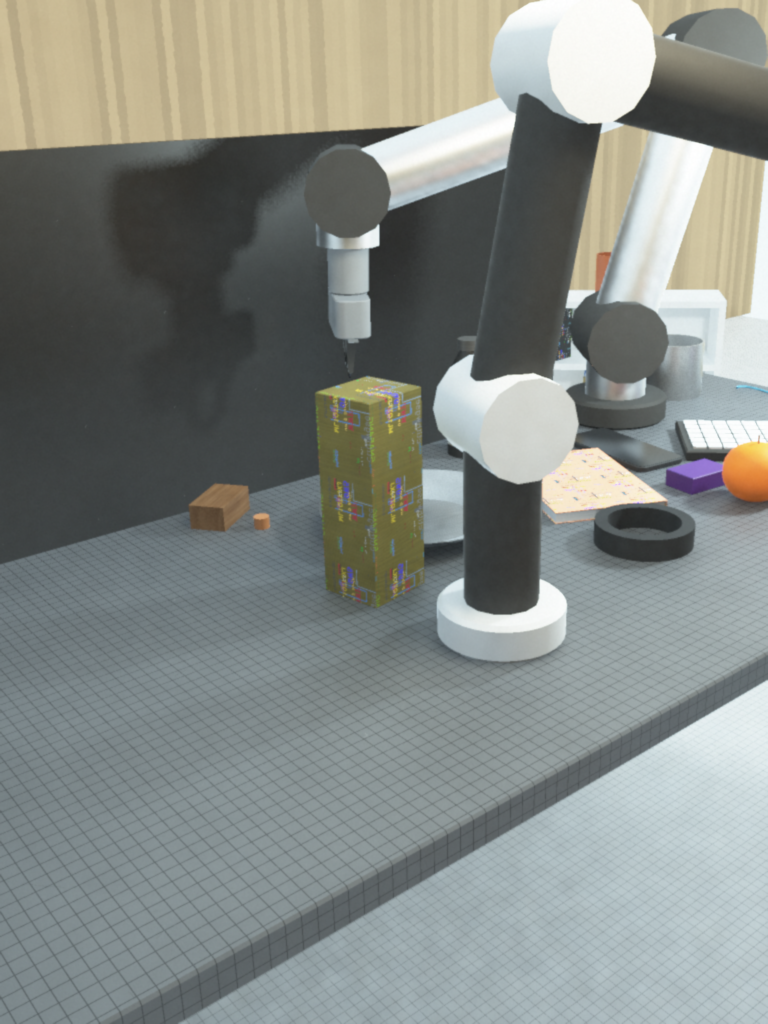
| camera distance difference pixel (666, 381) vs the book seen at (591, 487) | 0.36 m |
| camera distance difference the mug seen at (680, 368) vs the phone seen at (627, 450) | 0.21 m |
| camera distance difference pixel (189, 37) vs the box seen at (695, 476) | 2.66 m |
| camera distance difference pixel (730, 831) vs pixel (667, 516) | 0.89 m |
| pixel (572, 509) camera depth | 1.17 m |
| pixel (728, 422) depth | 1.43 m |
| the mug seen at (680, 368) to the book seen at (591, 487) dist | 0.44 m |
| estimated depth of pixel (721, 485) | 1.26 m |
